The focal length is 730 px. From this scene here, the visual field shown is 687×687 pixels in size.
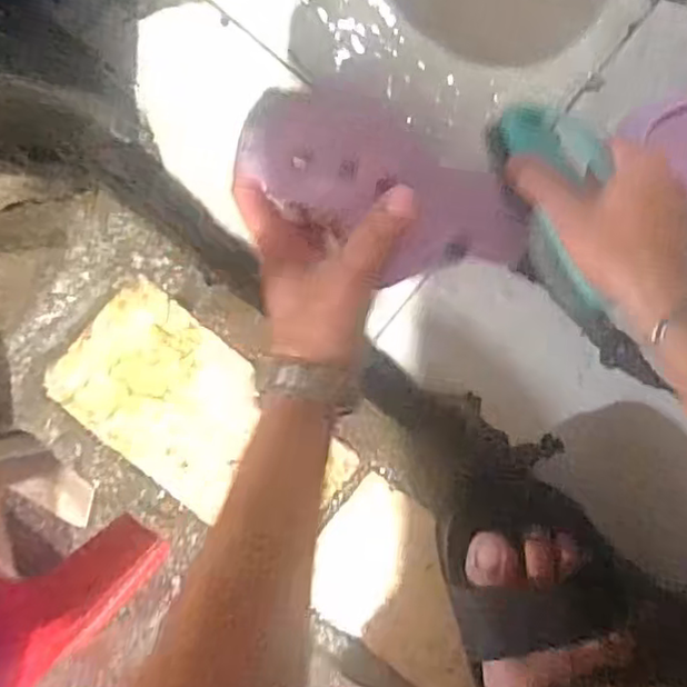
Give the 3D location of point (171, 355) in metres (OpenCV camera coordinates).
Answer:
(-0.110, 0.002, 0.534)

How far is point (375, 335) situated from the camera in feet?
1.787

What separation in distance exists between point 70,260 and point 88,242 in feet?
0.054

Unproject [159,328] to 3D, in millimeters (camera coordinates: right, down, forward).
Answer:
(-118, -16, 531)

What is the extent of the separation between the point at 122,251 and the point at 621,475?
38.7cm

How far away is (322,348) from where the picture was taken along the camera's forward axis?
399mm

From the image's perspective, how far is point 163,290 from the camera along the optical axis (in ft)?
1.728

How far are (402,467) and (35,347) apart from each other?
259 millimetres

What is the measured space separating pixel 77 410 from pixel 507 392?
0.970 feet

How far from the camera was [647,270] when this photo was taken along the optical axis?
37.0cm

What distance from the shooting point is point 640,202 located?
1.216 feet

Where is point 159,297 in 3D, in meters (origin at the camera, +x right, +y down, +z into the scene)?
(-0.118, -0.037, 0.528)

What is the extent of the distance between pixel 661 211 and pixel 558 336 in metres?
0.176

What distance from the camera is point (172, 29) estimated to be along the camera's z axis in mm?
524

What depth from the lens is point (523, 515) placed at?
52.7 cm

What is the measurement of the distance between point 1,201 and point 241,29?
0.677 ft

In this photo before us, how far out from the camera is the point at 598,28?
481 millimetres

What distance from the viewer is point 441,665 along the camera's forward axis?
21.24 inches
